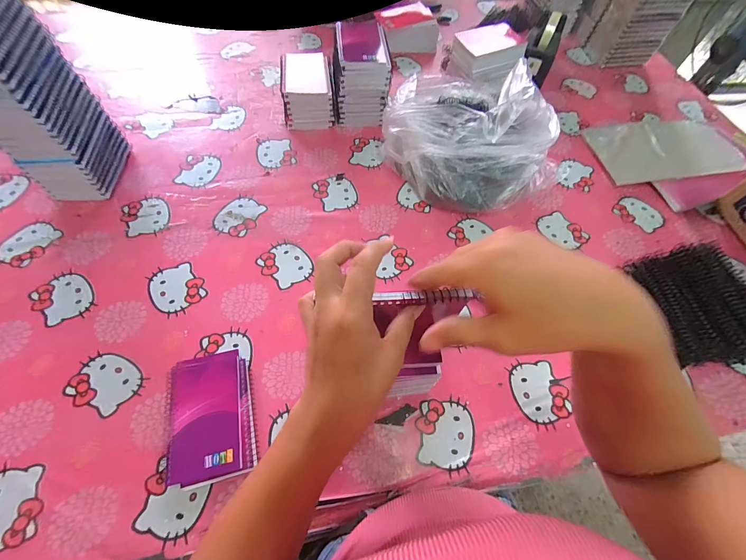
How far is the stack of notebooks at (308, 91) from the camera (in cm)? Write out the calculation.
Endpoints: (303, 52), (310, 130)
Real size ≈ 15.8 cm
Size in the image = sqrt((310 - 303)^2 + (130 - 52)^2) = 78 px
Focal length ≈ 330 px
Distance = focal length * real size / size in the image = 330 * 15.8 / 78 = 66.8 cm
